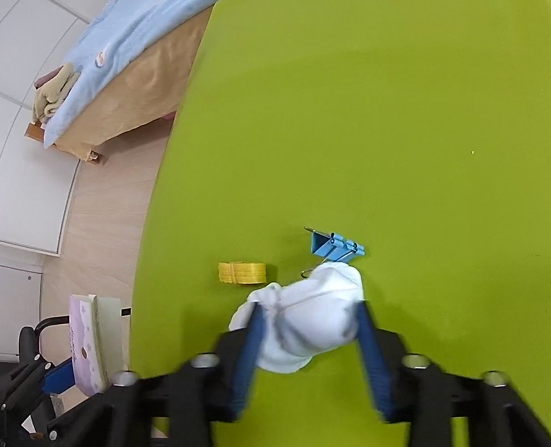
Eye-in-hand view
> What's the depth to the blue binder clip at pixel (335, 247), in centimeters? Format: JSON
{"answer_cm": 12.9}
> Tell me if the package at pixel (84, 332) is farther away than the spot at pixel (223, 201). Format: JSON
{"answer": false}
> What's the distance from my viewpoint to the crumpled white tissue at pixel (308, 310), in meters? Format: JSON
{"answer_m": 0.112}
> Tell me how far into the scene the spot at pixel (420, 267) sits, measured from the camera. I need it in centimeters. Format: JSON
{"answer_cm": 12.4}
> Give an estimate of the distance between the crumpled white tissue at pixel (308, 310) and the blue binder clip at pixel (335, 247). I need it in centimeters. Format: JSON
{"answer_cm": 3.4}
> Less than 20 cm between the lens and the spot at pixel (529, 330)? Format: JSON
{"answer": true}
